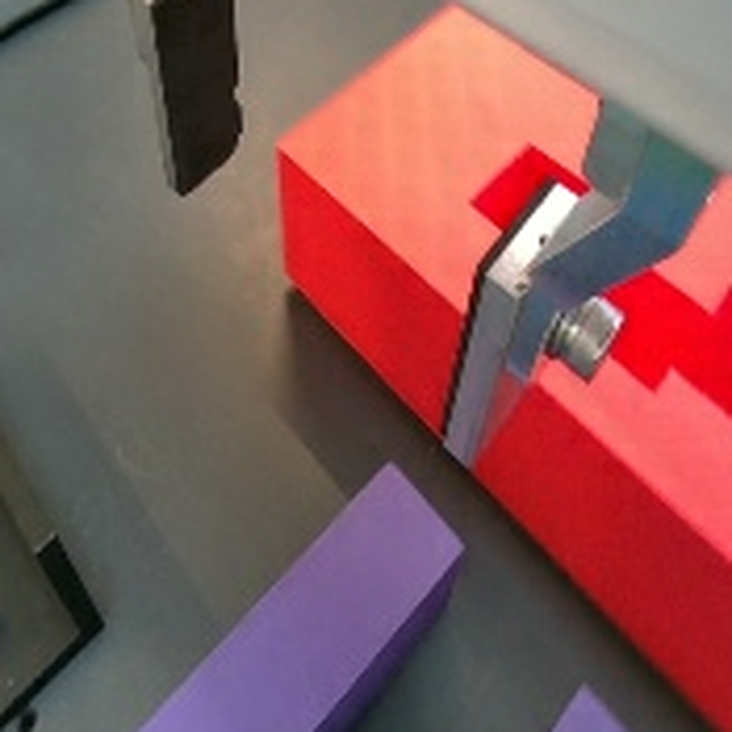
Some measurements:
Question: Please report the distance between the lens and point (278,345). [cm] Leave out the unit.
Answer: 26.0

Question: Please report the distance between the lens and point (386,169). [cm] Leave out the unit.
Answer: 23.0

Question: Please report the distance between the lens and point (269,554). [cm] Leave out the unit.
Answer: 21.7

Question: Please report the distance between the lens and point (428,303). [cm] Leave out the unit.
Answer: 21.0

